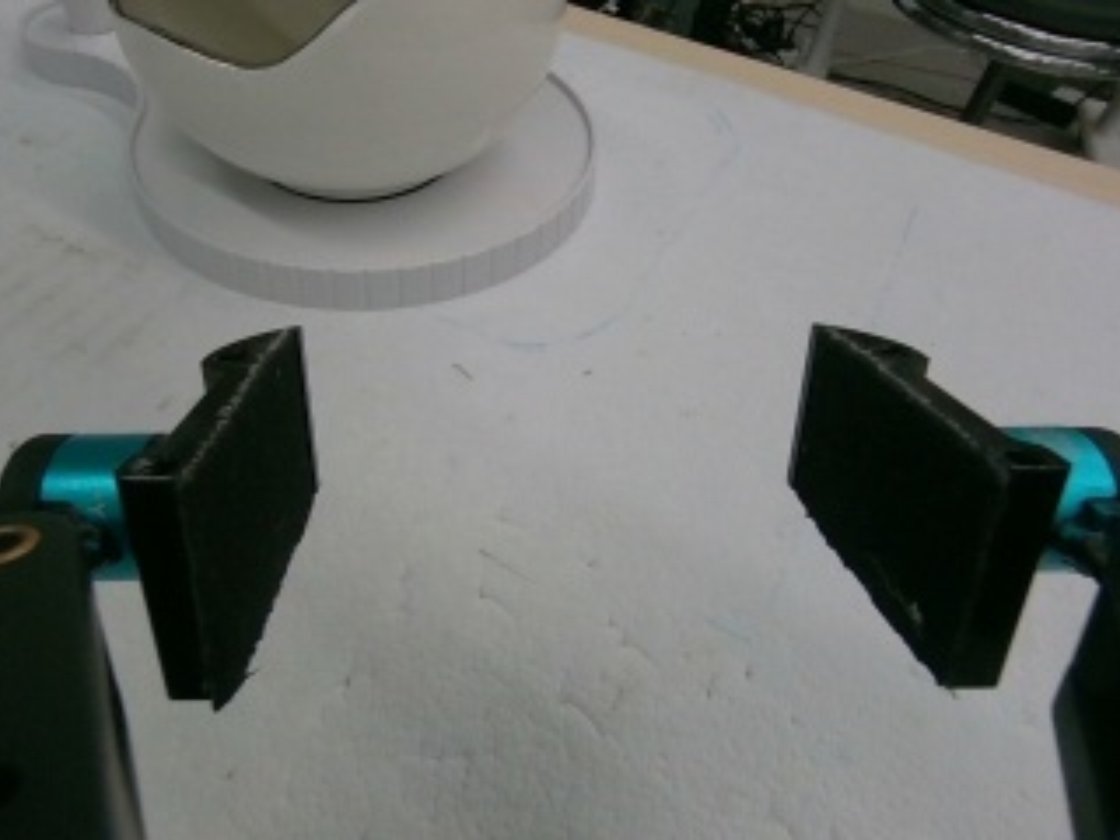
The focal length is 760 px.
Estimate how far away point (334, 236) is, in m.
0.235
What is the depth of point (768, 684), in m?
0.163
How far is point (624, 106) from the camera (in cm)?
32.2
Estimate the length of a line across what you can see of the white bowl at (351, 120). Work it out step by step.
Physical size ≈ 11.0 cm
Opposite edges: (148, 99), (526, 99)
Size in pixels = 526 - 148 = 378 px
